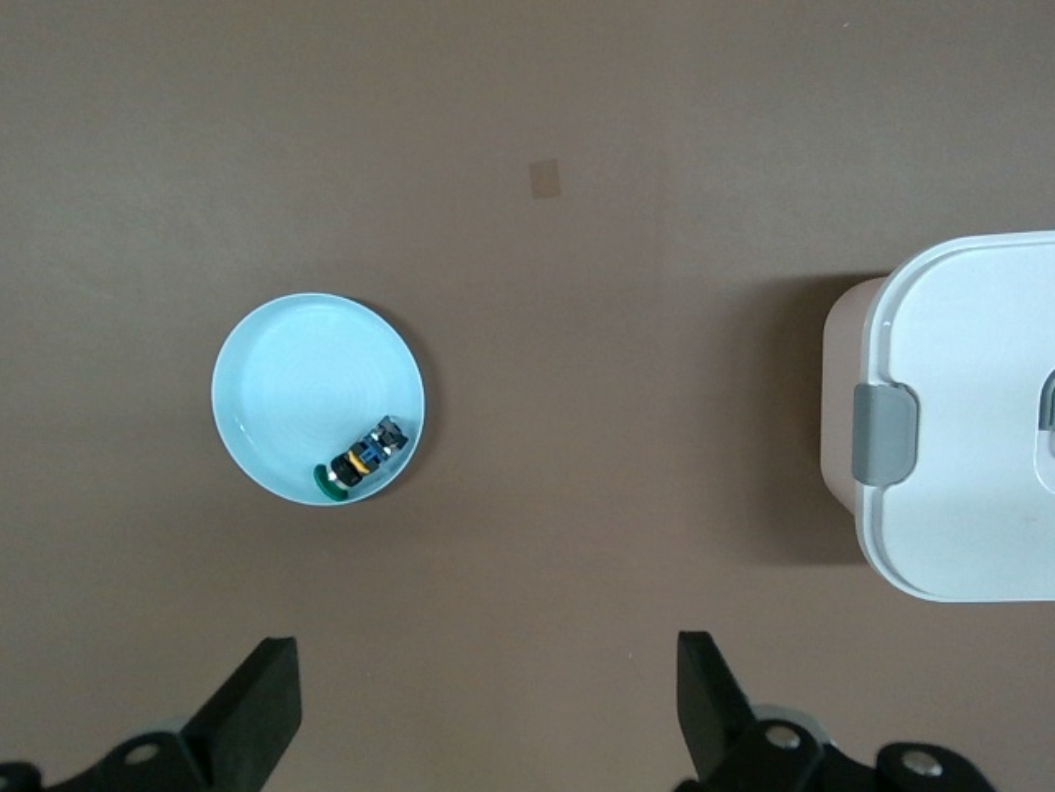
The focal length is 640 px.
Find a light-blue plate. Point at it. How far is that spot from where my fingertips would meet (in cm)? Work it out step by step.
Where the fingertips would meet: pixel (492, 645), depth ≈ 16.4 cm
Light-blue plate: pixel (314, 367), depth ≈ 55.6 cm
Forward = object depth − fingertip depth = 55.6 − 16.4 = 39.2 cm
Right of the fingertips ≈ -18.0 cm
Down from the fingertips ≈ -9.4 cm
Distance = √(forward² + right² + down²) = √(39.2² + (-18.0)² + (-9.4)²) = 44.1 cm
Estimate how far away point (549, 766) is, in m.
0.615
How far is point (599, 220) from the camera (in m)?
0.528
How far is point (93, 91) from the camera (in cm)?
52.5
